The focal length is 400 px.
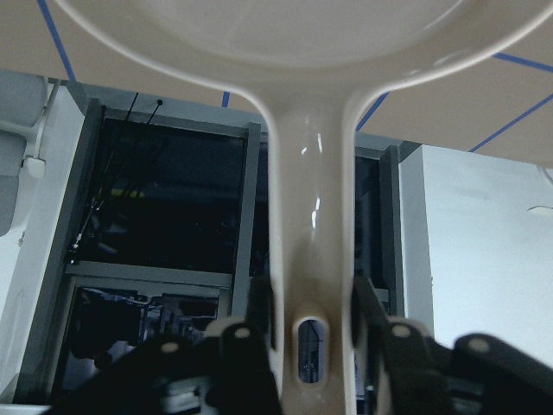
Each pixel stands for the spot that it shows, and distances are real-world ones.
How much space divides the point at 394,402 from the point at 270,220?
0.09 m

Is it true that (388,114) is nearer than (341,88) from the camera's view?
No

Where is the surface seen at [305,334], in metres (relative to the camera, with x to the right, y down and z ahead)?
(0.009, 0.047, 0.147)

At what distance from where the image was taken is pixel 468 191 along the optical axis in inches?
73.28

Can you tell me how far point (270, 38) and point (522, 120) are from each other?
577 mm

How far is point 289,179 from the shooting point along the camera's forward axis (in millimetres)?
150

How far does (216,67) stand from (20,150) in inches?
61.20

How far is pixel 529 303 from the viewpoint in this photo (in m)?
1.72

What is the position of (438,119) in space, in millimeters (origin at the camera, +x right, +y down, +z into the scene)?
(245, -135, 620)

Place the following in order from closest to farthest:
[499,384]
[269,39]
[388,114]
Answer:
[499,384] < [269,39] < [388,114]

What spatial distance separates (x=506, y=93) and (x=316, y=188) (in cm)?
52.9

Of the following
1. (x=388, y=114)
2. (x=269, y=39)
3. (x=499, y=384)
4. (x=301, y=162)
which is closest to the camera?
(x=499, y=384)

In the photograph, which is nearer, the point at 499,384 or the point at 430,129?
the point at 499,384

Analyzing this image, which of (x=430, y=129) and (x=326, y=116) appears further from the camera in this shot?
(x=430, y=129)

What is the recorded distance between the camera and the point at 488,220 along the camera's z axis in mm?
1824

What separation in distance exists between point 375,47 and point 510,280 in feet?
6.19

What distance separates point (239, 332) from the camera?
10.3 cm

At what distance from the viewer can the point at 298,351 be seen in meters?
0.15

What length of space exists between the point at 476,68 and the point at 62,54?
54.7 cm

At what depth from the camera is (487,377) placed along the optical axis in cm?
9.5

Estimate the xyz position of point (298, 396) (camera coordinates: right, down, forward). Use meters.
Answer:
(0.007, 0.069, 0.145)

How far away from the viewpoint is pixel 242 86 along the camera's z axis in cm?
16.0

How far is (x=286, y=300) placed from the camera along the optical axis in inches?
5.85
